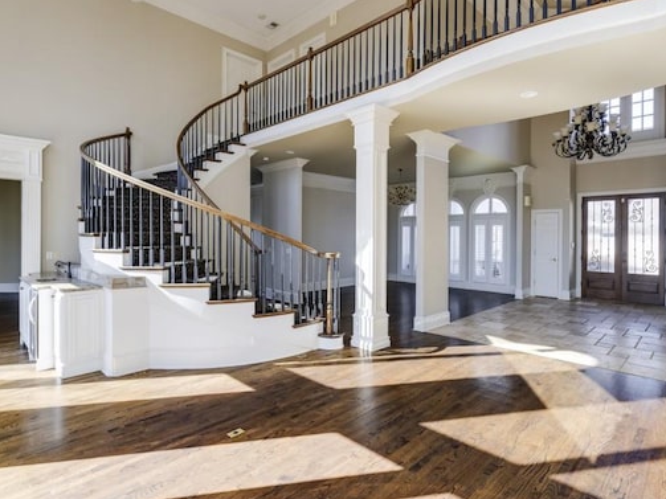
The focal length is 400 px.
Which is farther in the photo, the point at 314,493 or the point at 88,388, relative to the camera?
the point at 88,388

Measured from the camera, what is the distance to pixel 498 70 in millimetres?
3591

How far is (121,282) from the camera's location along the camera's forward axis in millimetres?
4011

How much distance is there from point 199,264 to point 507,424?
3.77 meters

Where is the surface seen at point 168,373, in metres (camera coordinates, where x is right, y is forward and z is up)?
(-1.63, 4.02, -1.24)

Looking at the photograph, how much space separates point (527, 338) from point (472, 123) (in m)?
3.08

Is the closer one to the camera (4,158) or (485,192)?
(4,158)

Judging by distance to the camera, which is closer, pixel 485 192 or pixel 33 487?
pixel 33 487

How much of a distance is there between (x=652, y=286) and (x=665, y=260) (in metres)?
0.61

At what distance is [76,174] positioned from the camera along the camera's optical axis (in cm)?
622

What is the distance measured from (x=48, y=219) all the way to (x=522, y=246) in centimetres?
932

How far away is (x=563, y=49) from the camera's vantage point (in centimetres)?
317

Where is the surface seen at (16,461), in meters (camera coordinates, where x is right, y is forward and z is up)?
(-1.93, 2.49, -1.29)

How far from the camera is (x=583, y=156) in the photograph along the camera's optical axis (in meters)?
7.13

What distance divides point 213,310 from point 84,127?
14.0ft

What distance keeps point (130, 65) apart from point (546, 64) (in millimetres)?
6593

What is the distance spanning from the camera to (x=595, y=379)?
3984mm

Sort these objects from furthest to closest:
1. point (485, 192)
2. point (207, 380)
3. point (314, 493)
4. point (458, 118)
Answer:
point (485, 192), point (458, 118), point (207, 380), point (314, 493)

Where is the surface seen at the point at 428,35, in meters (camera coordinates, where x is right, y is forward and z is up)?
(1.45, 5.94, 3.26)

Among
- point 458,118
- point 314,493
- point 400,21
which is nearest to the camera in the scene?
point 314,493

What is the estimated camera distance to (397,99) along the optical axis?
4.55 m

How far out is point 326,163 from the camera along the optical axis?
843 centimetres

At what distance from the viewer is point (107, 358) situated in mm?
3958
